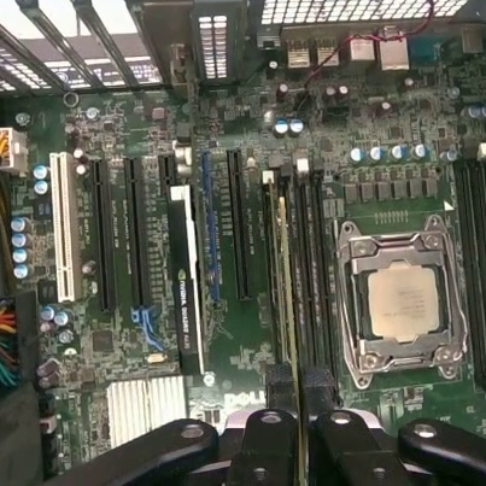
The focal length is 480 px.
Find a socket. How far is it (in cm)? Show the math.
Position in the image: (404, 298)
Endpoints: (391, 233), (409, 368)
Apparent size = √((409 - 391)² + (368 - 233)²) = 136 px
Real size ≈ 8.3 cm
Distance from the camera = focal length × real size / apparent size = 480 × 8.3 / 136 = 29.3 cm
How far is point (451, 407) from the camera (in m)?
0.295
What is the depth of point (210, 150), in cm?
29.5
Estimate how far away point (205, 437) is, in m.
0.105
